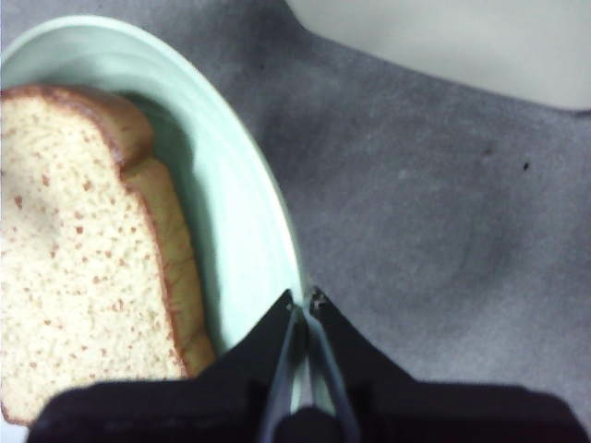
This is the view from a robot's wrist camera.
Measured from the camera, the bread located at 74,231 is 16.9 centimetres away.
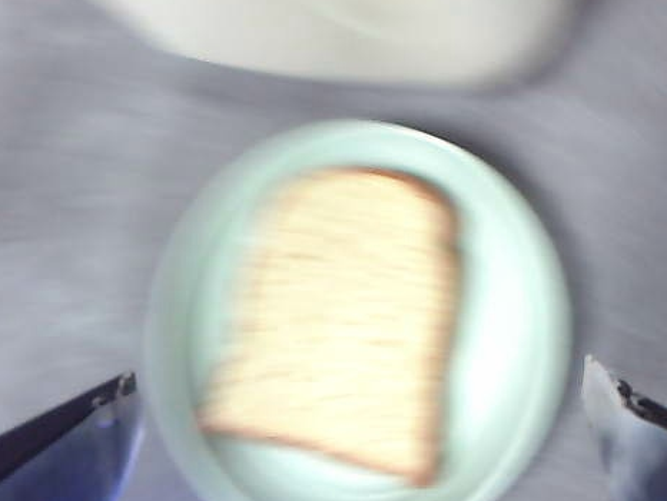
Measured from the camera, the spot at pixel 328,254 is 30.9 centimetres away.
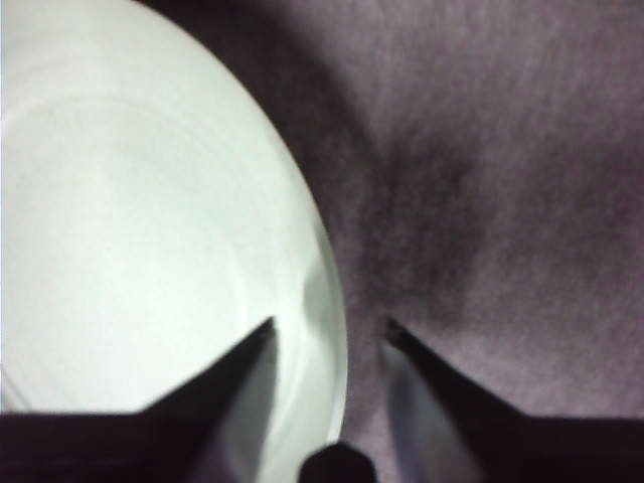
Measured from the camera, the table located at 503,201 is 12.2 centimetres away.
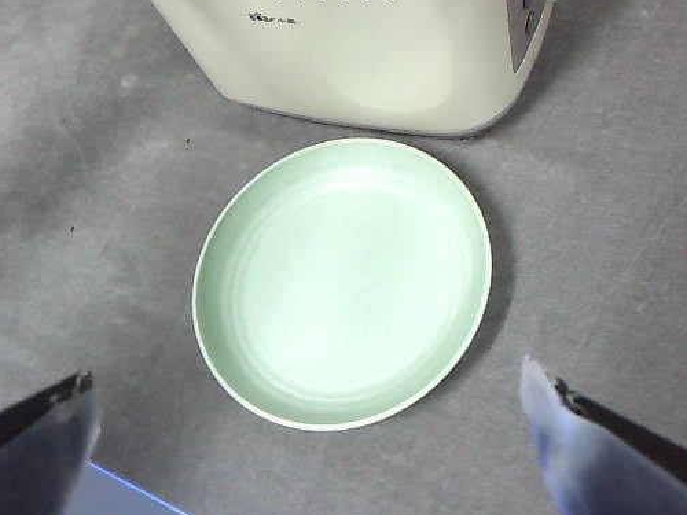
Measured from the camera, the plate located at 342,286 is 40.8 centimetres away.
